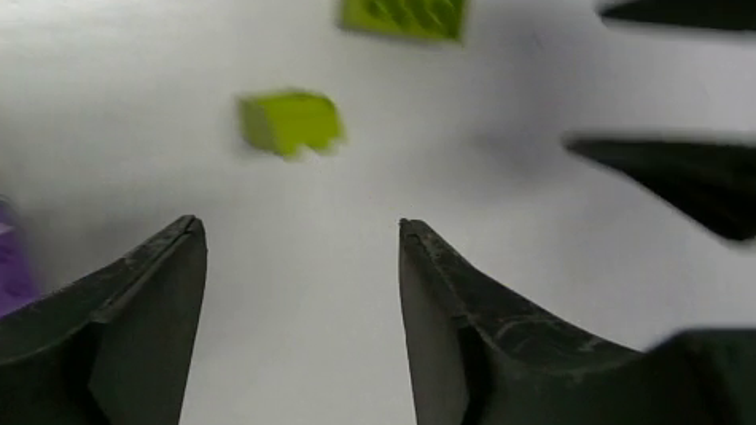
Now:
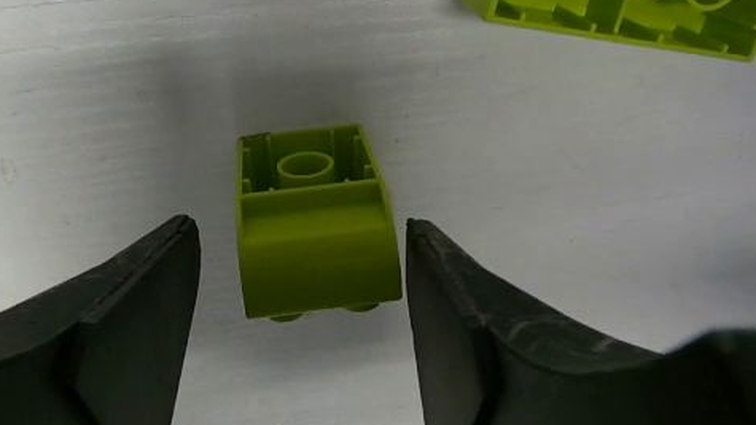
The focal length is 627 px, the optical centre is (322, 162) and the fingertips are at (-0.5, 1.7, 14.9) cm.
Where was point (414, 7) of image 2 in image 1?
[319, 32]
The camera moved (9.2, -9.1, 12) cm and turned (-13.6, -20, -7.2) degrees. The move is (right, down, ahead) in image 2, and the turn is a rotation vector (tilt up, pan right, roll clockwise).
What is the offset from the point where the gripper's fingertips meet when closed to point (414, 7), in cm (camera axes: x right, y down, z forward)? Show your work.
Match in image 1: (319, 32)
Lens distortion: small
Without the rotation = (319, 32) rotated by (13.6, 20, 7.2) degrees = (587, -136)
Disparity in x = 587 - 414 = 173 px
Pixels from centre = 587 - 322 = 265 px
Depth = (focal length * move right - pixels from centre * move ahead) / disparity = (627 * 9.2 - 265 * 12) / 173 = (5768.4 - 3180) / 173 = 2588.4 / 173 = 15.0 cm
Right of the camera = (x - centre x) * depth / focal length = (414 - 322) * 15.0 / 627 = 2.2 cm
Down from the camera = (y - centre y) * depth / focal length = (7 - 162) * 15.0 / 627 = -3.7 cm
Offset = (right, down, depth) - fingertips = (2.2, -3.7, 15.0) - (-0.5, 1.7, 14.9) = (2.7, -5.4, 0.1) cm
Is that point where the fingertips would close? no
